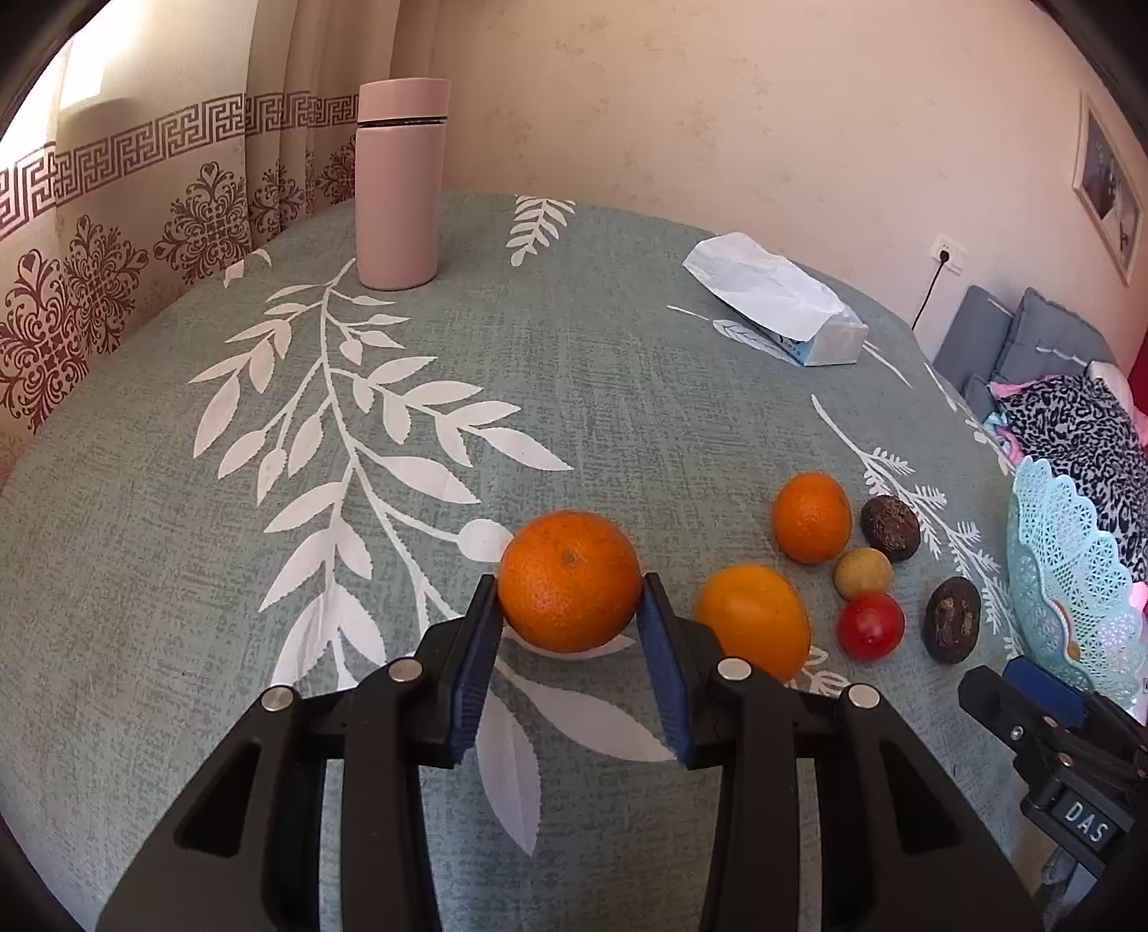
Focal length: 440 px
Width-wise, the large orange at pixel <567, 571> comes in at 0.036 m.
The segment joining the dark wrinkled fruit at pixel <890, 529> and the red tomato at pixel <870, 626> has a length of 0.067 m.
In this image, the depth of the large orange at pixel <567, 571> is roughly 0.104 m.
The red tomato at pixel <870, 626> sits 0.134 m from the camera.
